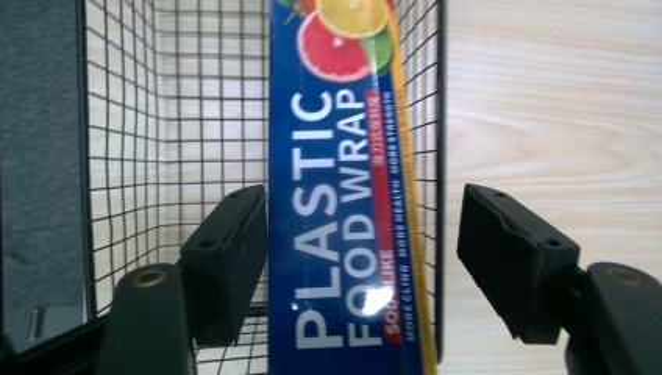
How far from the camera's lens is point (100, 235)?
0.666ft

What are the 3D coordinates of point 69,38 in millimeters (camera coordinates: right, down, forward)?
(-623, -356, 803)

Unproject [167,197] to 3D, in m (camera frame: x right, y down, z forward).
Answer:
(-0.098, 0.007, 0.205)

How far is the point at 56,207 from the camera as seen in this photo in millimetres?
829

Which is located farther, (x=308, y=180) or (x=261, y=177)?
(x=261, y=177)

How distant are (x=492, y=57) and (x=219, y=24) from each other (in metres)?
0.179

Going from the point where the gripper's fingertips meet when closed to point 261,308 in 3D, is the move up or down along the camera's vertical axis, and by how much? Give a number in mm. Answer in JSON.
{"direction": "down", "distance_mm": 71}

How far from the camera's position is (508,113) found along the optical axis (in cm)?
23.0

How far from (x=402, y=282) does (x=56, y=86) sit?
1.015 m

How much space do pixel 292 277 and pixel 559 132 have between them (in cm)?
22.7

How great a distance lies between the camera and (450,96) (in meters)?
0.224

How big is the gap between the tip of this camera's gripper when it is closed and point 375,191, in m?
0.010

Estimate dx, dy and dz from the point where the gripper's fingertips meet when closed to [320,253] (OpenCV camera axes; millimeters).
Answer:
(-14, 16, 1)

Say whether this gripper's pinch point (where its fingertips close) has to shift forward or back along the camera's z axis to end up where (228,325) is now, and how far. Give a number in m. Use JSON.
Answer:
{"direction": "back", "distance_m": 0.041}

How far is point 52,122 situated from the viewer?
0.815 metres

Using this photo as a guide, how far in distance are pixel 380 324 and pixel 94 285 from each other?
0.384 ft

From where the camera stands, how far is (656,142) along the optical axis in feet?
0.806

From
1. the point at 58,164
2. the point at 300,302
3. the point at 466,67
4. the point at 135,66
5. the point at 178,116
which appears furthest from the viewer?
the point at 58,164

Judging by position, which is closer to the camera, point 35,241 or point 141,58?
point 141,58

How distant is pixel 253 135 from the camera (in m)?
0.210

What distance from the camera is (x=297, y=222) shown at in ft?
0.334

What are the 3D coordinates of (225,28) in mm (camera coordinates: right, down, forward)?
(-63, -96, 204)

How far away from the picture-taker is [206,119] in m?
0.206

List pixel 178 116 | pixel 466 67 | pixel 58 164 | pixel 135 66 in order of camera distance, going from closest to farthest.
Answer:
1. pixel 135 66
2. pixel 178 116
3. pixel 466 67
4. pixel 58 164

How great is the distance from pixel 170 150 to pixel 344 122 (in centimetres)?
12.8

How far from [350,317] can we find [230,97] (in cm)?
15.4

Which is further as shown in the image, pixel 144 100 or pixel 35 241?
pixel 35 241
